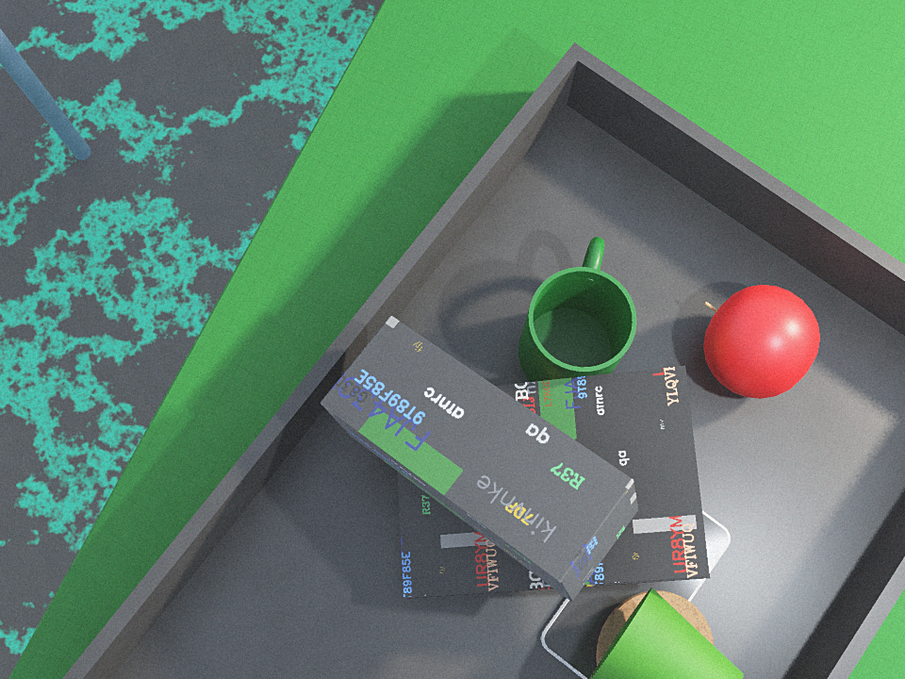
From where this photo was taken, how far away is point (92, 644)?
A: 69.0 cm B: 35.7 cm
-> A: 69.0 cm
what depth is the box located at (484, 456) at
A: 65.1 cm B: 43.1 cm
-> A: 65.1 cm
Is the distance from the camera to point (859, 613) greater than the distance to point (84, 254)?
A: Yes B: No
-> B: No
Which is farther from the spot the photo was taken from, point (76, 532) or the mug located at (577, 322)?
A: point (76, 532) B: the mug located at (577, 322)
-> A: point (76, 532)
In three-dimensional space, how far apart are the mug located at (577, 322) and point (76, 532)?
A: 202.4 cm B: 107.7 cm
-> B: 107.7 cm
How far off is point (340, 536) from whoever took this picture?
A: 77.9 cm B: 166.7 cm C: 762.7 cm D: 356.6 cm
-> A: 77.9 cm
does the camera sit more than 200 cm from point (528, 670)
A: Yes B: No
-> B: No
